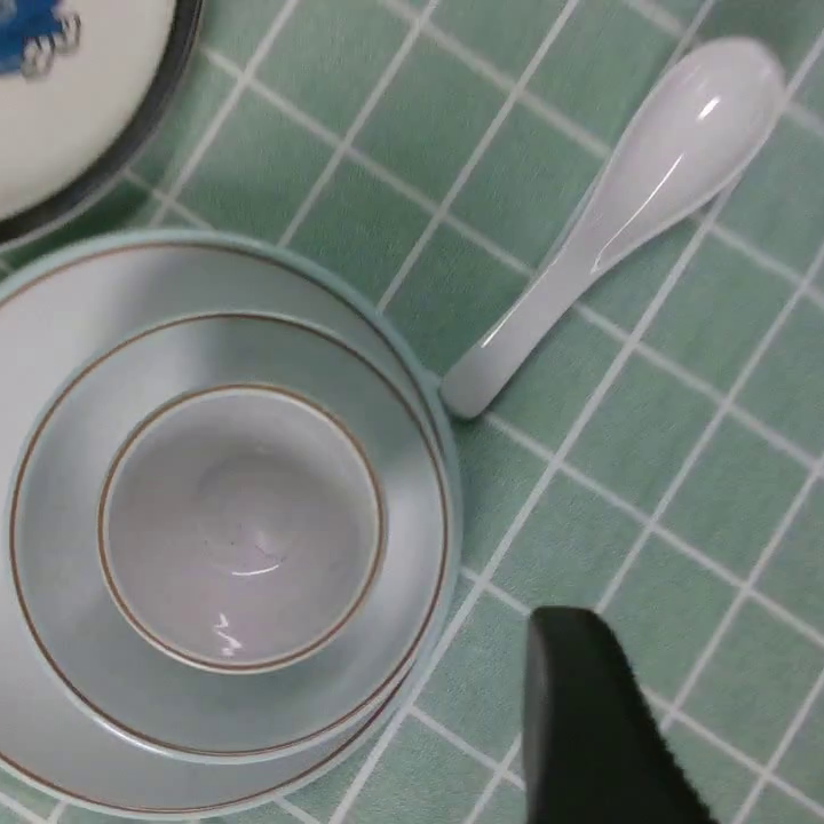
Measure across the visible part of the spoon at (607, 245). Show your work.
Actual size ≈ 14.8 cm
Edge pixels: (475, 415), (763, 46)
Size in pixels = sqrt((763 - 475)^2 + (415 - 46)^2) = 468 px
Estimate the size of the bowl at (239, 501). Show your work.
Actual size ≈ 9.5 cm
Edge pixels: (240, 385), (240, 673)
Size in pixels = 673 - 385 = 288 px
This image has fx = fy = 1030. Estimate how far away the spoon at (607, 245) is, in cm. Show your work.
Depth = focal length * actual size / size in pixels = 1030 * 14.8 / 468 = 32.6 cm
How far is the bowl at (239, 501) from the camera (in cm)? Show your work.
Depth = focal length * actual size / size in pixels = 1030 * 9.5 / 288 = 34.0 cm
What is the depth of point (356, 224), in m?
0.353
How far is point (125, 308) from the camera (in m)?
0.333
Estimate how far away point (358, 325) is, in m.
0.334
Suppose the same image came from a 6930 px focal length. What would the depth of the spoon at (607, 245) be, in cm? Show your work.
Depth = focal length * actual size / size in pixels = 6930 * 14.8 / 468 = 219.2 cm
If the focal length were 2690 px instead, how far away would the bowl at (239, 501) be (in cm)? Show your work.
Depth = focal length * actual size / size in pixels = 2690 * 9.5 / 288 = 88.7 cm
